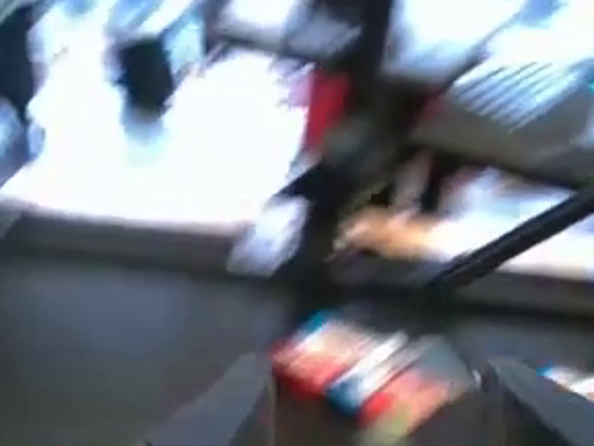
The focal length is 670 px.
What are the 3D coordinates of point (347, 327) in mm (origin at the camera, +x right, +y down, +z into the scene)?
(50, 104, 660)

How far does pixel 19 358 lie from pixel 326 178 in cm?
32.9

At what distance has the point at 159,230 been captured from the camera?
2.494 feet

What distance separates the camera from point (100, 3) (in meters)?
3.079

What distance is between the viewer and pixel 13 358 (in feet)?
1.872

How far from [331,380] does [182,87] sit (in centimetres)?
275.6

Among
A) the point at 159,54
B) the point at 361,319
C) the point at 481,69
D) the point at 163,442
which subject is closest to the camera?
the point at 163,442

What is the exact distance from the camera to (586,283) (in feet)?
2.509

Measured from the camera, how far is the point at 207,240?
75.5 cm

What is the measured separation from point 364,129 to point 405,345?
0.212m

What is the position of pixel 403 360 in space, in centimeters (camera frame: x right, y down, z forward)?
(9.9, 12.8, 61.4)

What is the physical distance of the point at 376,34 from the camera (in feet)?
1.989

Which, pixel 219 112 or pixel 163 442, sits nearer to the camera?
pixel 163 442

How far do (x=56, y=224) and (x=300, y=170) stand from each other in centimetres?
28.5

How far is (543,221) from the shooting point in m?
0.671

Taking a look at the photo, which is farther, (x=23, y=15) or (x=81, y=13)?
(x=81, y=13)

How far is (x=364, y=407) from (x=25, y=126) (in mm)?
1996

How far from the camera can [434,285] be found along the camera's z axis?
714 millimetres

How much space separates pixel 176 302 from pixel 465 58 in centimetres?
68.1

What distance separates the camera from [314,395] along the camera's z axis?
570mm

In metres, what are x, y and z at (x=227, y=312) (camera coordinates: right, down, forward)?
(-0.069, 0.090, 0.661)

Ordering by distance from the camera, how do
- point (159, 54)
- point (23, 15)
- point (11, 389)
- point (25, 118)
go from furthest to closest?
point (159, 54) → point (25, 118) → point (23, 15) → point (11, 389)

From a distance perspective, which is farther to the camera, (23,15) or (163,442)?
(23,15)
